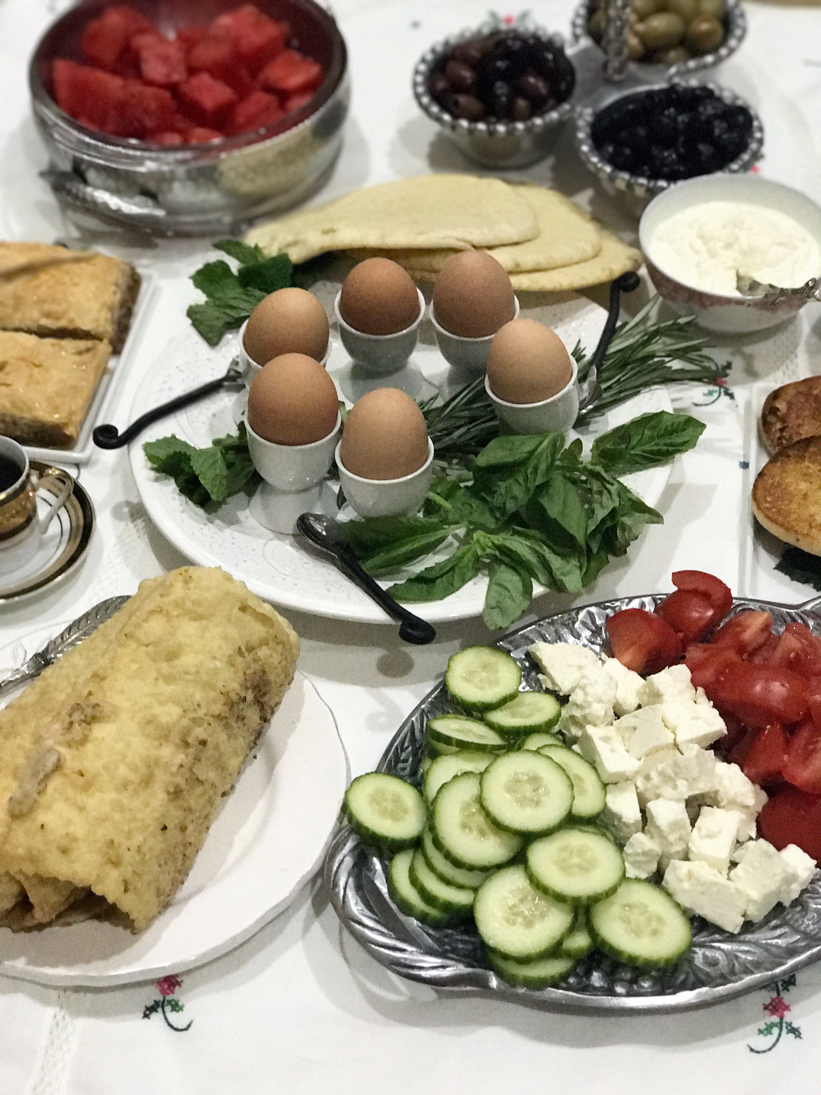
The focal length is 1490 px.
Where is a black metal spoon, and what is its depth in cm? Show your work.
Position in the image: (164, 408)
Opposite edges: (94, 443), (241, 370)
Apparent span = √((241 − 94)² + (443 − 370)²) = 164 px
True span ≈ 8.5 cm
Distance from the camera = focal length × true span / apparent span = 1490 × 8.5 / 164 = 77.2 cm
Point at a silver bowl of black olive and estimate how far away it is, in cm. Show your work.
Position in the image: (666, 137)
Opposite edges: (578, 152), (760, 122)
Apparent span = √((760 − 578)² + (152 − 122)²) = 184 px
True span ≈ 10.9 cm
Distance from the camera = focal length × true span / apparent span = 1490 × 10.9 / 184 = 88.3 cm
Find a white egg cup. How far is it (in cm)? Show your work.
Position in the image: (288, 477)
Opposite edges: (263, 527), (337, 414)
Apparent span = √((337 − 263)² + (527 − 414)²) = 135 px
True span ≈ 6.7 cm
Distance from the camera = focal length × true span / apparent span = 1490 × 6.7 / 135 = 73.9 cm
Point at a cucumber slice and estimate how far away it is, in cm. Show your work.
Position in the image: (640, 925)
Opposite edges: (590, 909), (690, 943)
Apparent span = √((690 − 590)² + (943 − 909)²) = 106 px
True span ≈ 4.2 cm
Distance from the camera = focal length × true span / apparent span = 1490 × 4.2 / 106 = 59.0 cm
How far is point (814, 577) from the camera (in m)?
0.737
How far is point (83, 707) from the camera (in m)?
0.625
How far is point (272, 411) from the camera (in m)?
0.717
